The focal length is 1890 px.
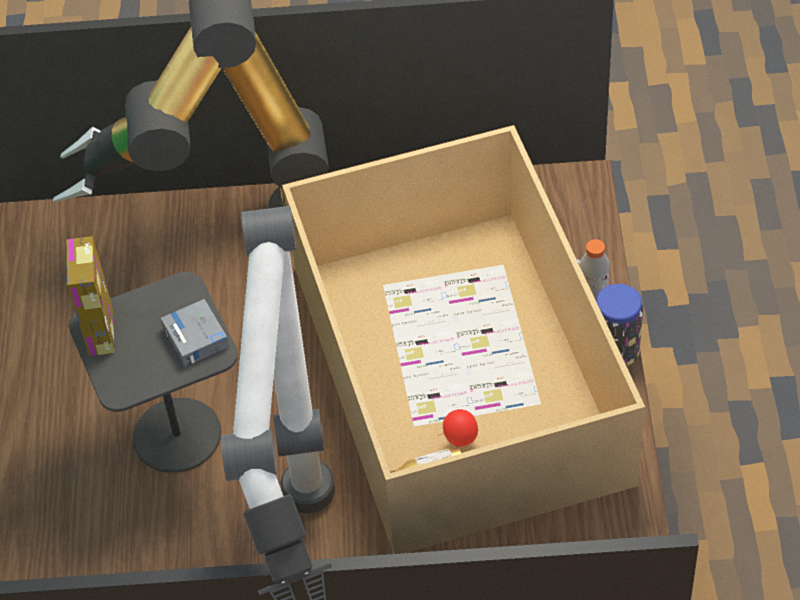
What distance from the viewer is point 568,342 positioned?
313.5 cm

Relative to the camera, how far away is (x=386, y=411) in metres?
3.071

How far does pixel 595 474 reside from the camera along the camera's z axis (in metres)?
2.898

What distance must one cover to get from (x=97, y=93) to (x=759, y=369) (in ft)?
5.191

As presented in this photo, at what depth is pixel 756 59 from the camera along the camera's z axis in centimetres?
464.2

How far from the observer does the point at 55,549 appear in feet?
9.670

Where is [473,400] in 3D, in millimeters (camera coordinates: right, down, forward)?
(120, 164, 3075)

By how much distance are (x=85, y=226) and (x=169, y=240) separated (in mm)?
158

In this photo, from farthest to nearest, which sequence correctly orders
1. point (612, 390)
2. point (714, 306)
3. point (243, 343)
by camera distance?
point (714, 306) > point (612, 390) > point (243, 343)

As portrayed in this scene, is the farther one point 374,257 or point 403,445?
point 374,257

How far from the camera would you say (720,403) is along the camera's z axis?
158.48 inches

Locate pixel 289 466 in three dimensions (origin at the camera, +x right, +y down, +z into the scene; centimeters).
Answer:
(-17.0, 25.7, 290.8)

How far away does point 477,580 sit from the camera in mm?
2712

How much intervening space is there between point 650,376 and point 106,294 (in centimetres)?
159.2

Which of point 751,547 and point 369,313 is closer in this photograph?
point 369,313

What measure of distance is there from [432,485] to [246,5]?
2.628 feet

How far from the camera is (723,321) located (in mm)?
4158
